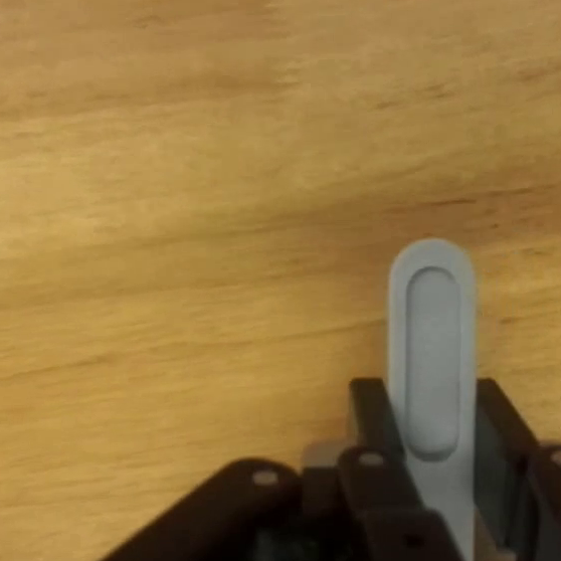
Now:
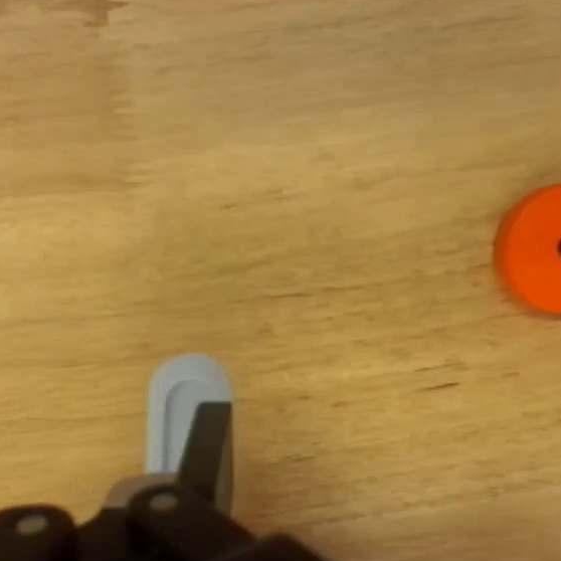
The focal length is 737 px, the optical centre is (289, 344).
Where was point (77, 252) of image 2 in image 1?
[225, 162]
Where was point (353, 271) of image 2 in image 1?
[520, 173]
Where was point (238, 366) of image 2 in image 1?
hidden
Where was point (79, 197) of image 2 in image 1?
[227, 102]
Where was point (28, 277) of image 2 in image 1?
[173, 191]
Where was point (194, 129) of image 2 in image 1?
[348, 22]
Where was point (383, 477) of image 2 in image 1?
[554, 400]
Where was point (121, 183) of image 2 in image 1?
[270, 85]
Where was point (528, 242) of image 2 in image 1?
out of view
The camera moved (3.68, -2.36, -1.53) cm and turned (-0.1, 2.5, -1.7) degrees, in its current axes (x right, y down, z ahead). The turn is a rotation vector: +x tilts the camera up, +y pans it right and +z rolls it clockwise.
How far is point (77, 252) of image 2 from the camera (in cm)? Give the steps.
In image 1: (225, 162)
Lens distortion: small
Without the rotation = (225, 162) rotated by (0.1, -2.5, 1.7) degrees = (198, 157)
Shift in x = 198 − 77 = 121 px
Pixels from centre = 198 − 289 = -91 px
Depth = (focal length × move right − pixels from centre × move ahead) / shift = (737 × 3.68 − (-91) × (-1.53)) / 121 = (2712.16 − 139.23) / 121 = 2572.93 / 121 = 21.3 cm
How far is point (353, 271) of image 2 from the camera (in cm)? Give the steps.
In image 1: (520, 173)
Lens distortion: small
Without the rotation = (520, 173) rotated by (0.1, -2.5, 1.7) degrees = (490, 180)
Shift in x = 490 − 353 = 137 px
Pixels from centre = 490 − 289 = 201 px
Depth = (focal length × move right − pixels from centre × move ahead) / shift = (737 × 3.68 − 201 × (-1.53)) / 137 = (2712.16 − (-307.53)) / 137 = 3019.69 / 137 = 22.0 cm
